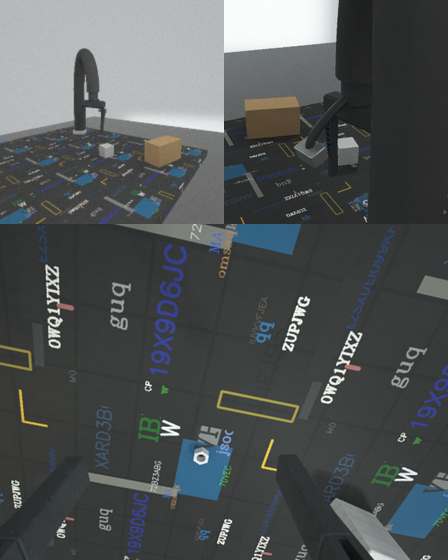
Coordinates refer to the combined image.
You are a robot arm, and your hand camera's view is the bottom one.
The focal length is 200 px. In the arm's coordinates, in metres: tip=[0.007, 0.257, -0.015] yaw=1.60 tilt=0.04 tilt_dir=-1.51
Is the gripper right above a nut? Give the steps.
Nut: at (200, 458)
Going straight down, the gripper lands at: (192, 409)
Gap right in the image ≈ 0.008 m
Gap up in the image ≈ -0.050 m
Image right, in the arm's axes = (cos(yaw), sin(yaw)) = (cos(1.60), sin(1.60)) = (-0.029, 1.000)
Image up, in the arm's axes = (-sin(yaw), cos(yaw)) = (-1.000, -0.029)
Move = gap right * image right + gap up * image up = 0.008 * (-0.029, 1.000) + (-0.050) * (-1.000, -0.029) = (0.050, 0.009) m
New position = tip + move = (0.007, 0.257) + (0.050, 0.009) = (0.057, 0.266) m
Distance to move = sqrt(0.050^2 + 0.009^2) = 0.051 m
Lined up (within 0.02 m)? 0.051 >= 0.02, so no
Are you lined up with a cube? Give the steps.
Cube: at (368, 532)
Going straight down, the gripper lands at: (192, 409)
Gap right in the image ≈ 0.155 m
Gap up in the image ≈ -0.102 m
Image right, in the arm's axes = (cos(yaw), sin(yaw)) = (cos(1.60), sin(1.60)) = (-0.029, 1.000)
Image up, in the arm's axes = (-sin(yaw), cos(yaw)) = (-1.000, -0.029)
Move = gap right * image right + gap up * image up = 0.155 * (-0.029, 1.000) + (-0.102) * (-1.000, -0.029) = (0.098, 0.158) m
New position = tip + move = (0.007, 0.257) + (0.098, 0.158) = (0.105, 0.415) m
Distance to move = sqrt(0.098^2 + 0.158^2) = 0.186 m
Lined up (within 0.02 m)? 0.186 >= 0.02, so no
